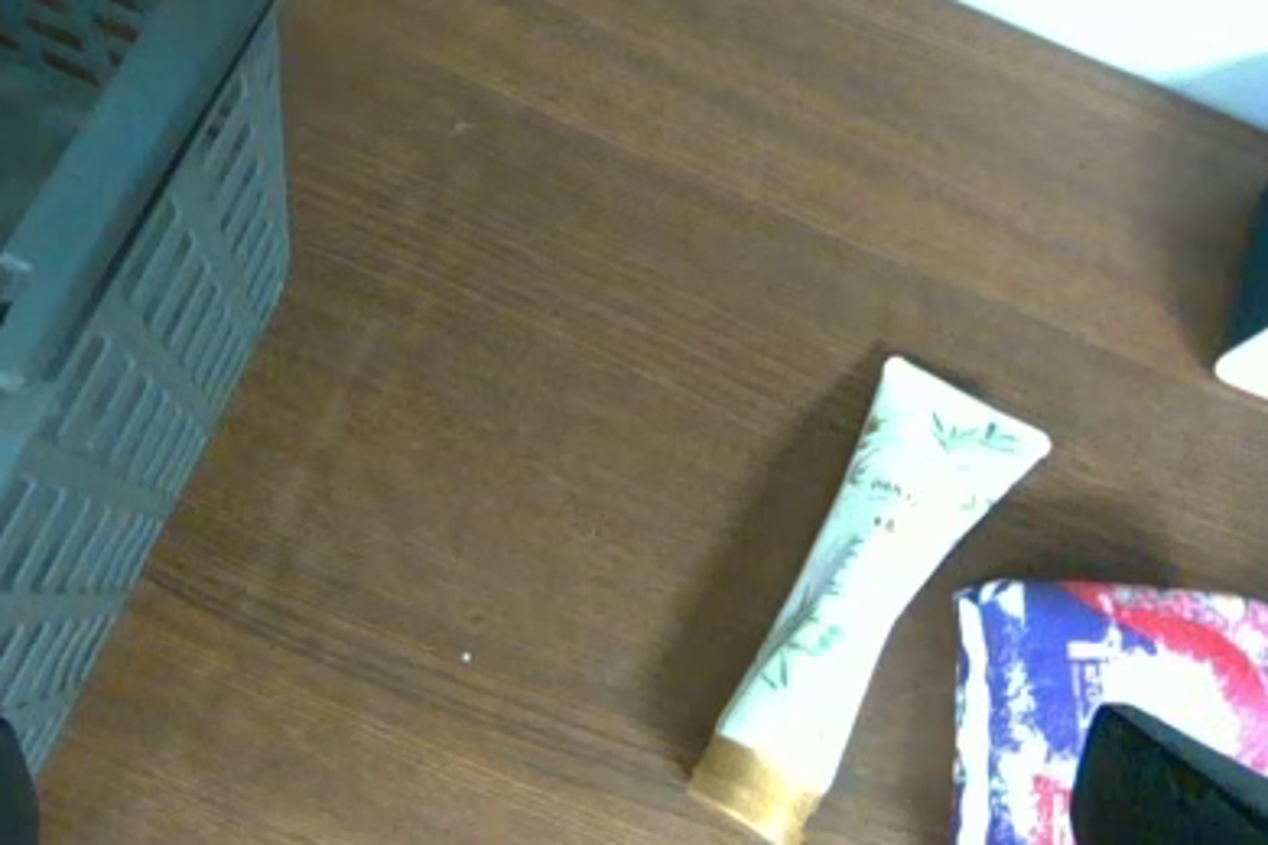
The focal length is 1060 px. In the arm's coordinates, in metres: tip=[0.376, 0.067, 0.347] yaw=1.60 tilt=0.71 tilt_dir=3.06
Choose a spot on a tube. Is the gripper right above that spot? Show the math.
Tube: at (944, 450)
Spot straight below the gripper: (472, 690)
Gap right in the picture ≈ 0.199 m
Gap up in the picture ≈ 0.103 m
Picture right, in the arm's axes = (cos(yaw), sin(yaw)) = (cos(1.60), sin(1.60)) = (-0.029, 1.000)
Picture up, in the arm's axes = (-sin(yaw), cos(yaw)) = (-1.000, -0.029)
Move = gap right × picture right + gap up × picture up = 0.199 × (-0.029, 1.000) + 0.103 × (-1.000, -0.029) = (-0.109, 0.196) m
New position = tip + move = (0.376, 0.067) + (-0.109, 0.196) = (0.267, 0.263) m
Distance to move = √((-0.109)² + 0.196²) = 0.224 m
Lined up (within 0.02 m)? 0.224 ≥ 0.02, so no
